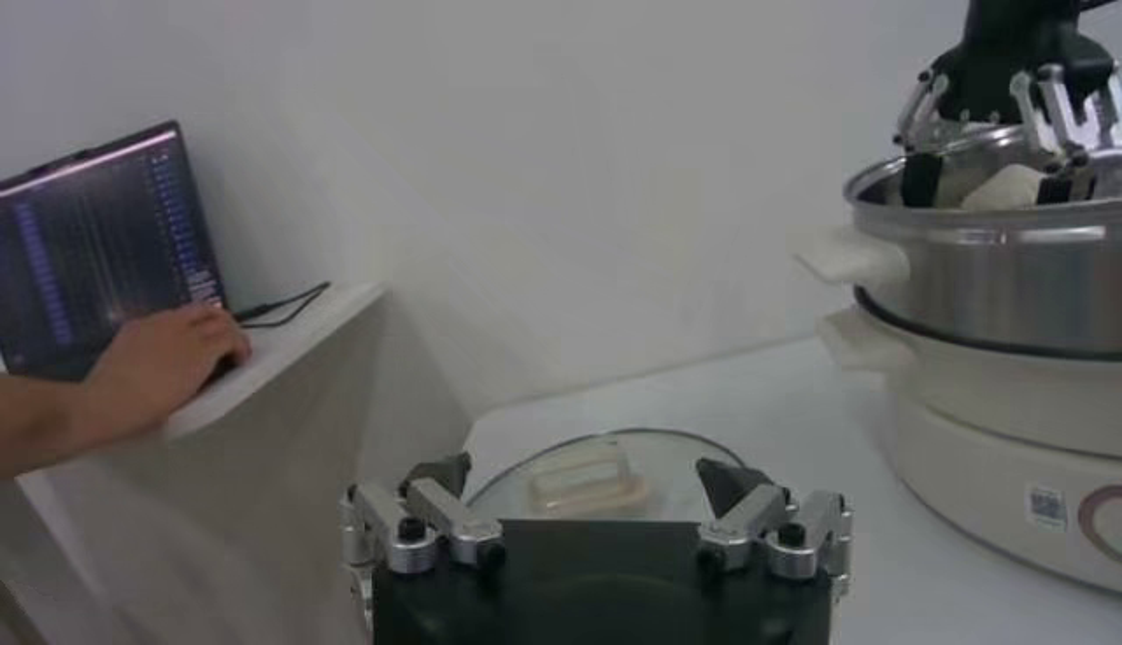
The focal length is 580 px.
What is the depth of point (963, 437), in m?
0.333
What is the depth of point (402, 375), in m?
0.775
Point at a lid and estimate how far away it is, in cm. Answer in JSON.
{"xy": [617, 475], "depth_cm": 46.6}
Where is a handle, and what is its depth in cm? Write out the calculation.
Position in the image: (866, 349)
Endpoints: (846, 369), (879, 326)
Size in the image = √((879 - 846)² + (369 - 326)²) = 54 px
True size ≈ 3.6 cm
Depth = focal length × true size / size in the image = 580 × 3.6 / 54 = 38.7 cm
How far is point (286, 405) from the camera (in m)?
0.812
